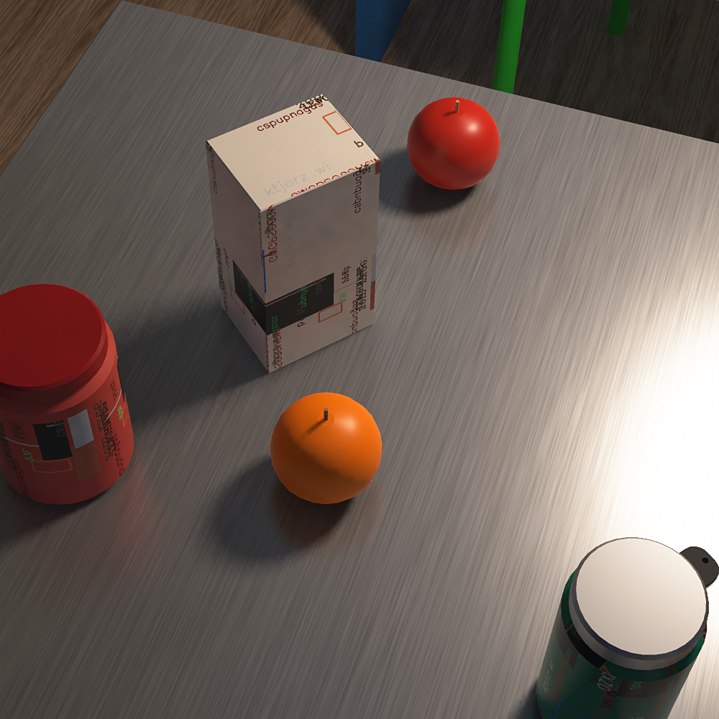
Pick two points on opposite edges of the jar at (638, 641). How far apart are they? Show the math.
Physical size: about 7.2 cm
Opposite edges: (556, 617), (696, 658)
Size in pixels = sqrt((696 - 556)^2 + (658 - 617)^2) = 146 px
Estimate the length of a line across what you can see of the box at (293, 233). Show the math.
Physical size: about 10.8 cm
Opposite edges: (215, 241), (377, 225)
Size in pixels = sqrt((377 - 215)^2 + (241 - 225)^2) = 163 px
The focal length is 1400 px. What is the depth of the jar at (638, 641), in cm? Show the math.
Distance = focal length * physical size / size in pixels = 1400 * 7.2 / 146 = 69.0 cm
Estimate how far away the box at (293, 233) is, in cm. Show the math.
Distance = focal length * physical size / size in pixels = 1400 * 10.8 / 163 = 92.8 cm
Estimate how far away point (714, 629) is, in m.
0.836
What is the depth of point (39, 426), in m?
0.803
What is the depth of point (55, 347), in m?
0.799
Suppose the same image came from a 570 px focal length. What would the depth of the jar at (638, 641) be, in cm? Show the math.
Distance = focal length * physical size / size in pixels = 570 * 7.2 / 146 = 28.1 cm
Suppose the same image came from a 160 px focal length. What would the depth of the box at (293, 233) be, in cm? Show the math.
Distance = focal length * physical size / size in pixels = 160 * 10.8 / 163 = 10.6 cm
